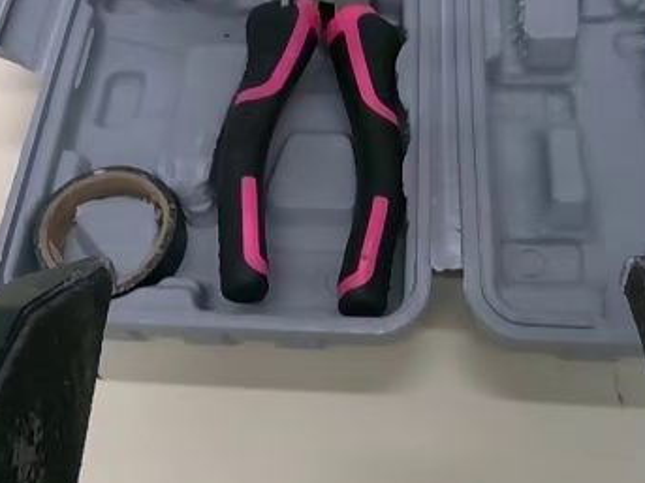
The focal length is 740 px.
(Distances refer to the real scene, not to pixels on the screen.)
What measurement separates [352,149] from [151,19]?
8.8 centimetres

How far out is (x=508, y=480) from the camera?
185 mm

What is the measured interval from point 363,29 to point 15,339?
176 millimetres

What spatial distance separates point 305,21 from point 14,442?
18.2 cm

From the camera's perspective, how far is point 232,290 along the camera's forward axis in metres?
0.194

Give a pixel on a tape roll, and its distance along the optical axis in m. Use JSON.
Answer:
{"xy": [168, 243], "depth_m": 0.204}

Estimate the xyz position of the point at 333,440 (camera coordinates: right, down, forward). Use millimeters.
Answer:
(3, 51, 193)

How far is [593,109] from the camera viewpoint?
0.222 metres

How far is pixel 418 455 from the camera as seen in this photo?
0.622 feet

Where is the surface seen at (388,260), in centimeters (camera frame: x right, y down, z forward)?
(1.7, 0.5, 19.3)

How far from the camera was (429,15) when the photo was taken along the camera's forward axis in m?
0.225

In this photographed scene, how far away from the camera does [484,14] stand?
22.6cm

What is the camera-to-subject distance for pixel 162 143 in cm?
22.6

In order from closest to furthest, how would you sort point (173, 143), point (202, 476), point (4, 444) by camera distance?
point (4, 444)
point (202, 476)
point (173, 143)

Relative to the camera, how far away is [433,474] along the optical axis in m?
0.188

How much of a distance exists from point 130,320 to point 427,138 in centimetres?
9.4

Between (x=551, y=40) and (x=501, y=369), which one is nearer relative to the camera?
(x=501, y=369)

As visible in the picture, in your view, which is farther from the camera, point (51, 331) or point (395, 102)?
point (395, 102)
